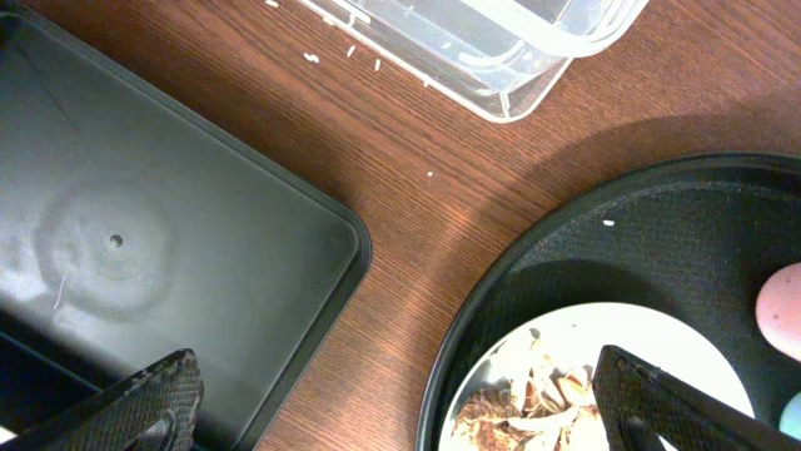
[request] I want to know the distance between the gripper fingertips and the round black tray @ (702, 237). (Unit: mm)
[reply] Estimated at 243 millimeters.
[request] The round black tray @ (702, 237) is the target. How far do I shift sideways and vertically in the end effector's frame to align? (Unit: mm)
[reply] You'd move 186 millimeters right and 43 millimeters down.
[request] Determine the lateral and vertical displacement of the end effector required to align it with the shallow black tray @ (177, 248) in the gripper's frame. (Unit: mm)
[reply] Shift 134 millimeters left and 46 millimeters down.
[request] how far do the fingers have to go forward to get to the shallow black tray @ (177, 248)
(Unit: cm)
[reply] Roughly 14.1 centimeters.
